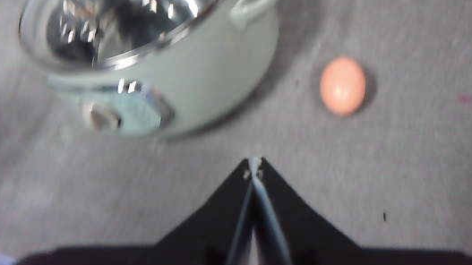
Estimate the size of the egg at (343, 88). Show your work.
Actual size ≈ 5.9 cm
Edge pixels: (343, 56), (343, 115)
Size in the image = 115 − 56 = 59 px
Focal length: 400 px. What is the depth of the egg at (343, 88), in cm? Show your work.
Depth = focal length × actual size / size in the image = 400 × 5.9 / 59 = 40.0 cm
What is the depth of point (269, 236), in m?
0.095
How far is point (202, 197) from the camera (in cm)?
38.9
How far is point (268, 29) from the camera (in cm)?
40.1
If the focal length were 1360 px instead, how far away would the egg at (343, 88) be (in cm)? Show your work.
Depth = focal length × actual size / size in the image = 1360 × 5.9 / 59 = 136.0 cm
